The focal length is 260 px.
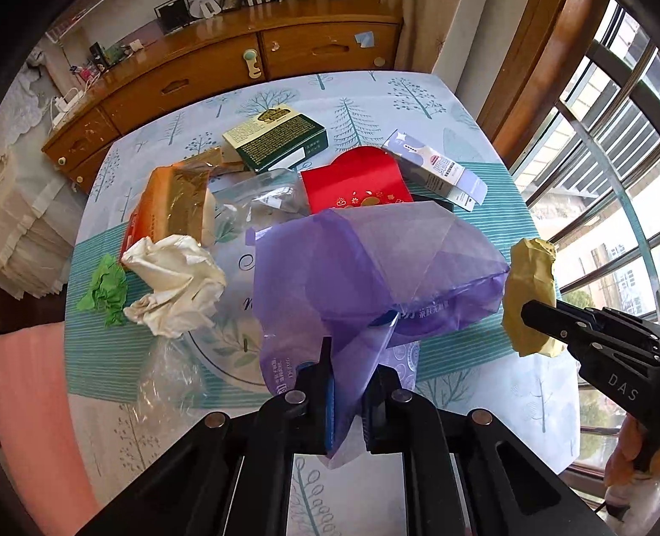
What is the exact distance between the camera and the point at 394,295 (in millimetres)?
87

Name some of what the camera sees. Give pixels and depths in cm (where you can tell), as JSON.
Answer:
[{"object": "wooden dresser", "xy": [291, 51]}, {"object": "red envelope", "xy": [355, 183], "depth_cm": 21.2}]

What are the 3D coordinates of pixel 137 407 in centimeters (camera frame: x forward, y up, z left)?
(18.5, -14.0, 20.4)

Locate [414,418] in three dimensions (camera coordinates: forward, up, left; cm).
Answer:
(6.1, -4.2, -2.3)

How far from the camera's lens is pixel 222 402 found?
0.189 meters

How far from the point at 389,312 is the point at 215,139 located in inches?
13.50

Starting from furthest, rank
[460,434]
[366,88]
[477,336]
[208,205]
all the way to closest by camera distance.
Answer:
[366,88] → [208,205] → [477,336] → [460,434]

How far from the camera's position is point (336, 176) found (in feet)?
0.707

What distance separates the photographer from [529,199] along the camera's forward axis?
47.7 centimetres

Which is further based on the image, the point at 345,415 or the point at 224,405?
the point at 224,405

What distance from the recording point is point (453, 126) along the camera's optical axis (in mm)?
298

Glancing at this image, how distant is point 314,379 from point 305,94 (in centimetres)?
39.2

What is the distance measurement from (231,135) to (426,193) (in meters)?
0.228

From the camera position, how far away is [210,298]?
192 mm

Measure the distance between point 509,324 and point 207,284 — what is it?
9.60 inches

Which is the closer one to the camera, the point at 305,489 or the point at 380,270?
the point at 380,270

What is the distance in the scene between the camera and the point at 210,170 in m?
0.237

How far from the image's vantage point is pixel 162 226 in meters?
0.221
